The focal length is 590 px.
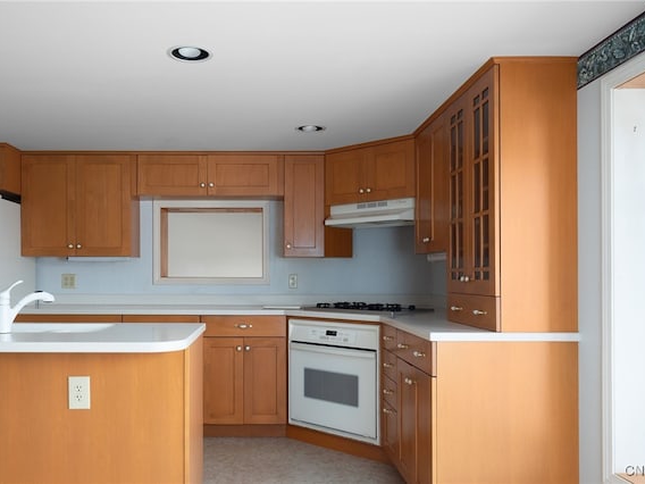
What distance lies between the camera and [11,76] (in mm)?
2681

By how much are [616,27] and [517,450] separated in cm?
173

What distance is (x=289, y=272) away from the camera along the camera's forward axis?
4721 millimetres

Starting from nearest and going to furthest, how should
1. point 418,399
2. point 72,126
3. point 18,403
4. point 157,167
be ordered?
point 18,403 → point 418,399 → point 72,126 → point 157,167

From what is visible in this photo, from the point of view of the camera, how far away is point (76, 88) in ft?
9.36

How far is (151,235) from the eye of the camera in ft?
15.4

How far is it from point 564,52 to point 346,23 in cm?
99

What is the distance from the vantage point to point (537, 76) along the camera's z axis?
2.56 meters

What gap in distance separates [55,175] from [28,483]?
2.66 meters

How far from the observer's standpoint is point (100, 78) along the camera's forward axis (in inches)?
107

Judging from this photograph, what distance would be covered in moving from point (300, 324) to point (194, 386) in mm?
1560

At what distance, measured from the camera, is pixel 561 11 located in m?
2.07

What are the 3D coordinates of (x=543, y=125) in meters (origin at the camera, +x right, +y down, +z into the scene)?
(0.95, -0.50, 2.56)

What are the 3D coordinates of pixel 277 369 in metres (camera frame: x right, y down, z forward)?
(-0.32, 0.90, 4.14)

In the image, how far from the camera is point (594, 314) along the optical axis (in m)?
2.42

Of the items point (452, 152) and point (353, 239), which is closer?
point (452, 152)

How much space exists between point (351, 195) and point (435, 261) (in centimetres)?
80

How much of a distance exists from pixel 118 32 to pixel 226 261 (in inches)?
107

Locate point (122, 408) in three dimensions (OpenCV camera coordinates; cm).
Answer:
(-78, 65, 227)

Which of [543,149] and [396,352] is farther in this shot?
[396,352]

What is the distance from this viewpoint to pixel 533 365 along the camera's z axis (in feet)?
8.32

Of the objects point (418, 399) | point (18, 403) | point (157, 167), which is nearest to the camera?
point (18, 403)

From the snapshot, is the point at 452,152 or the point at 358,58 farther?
the point at 452,152
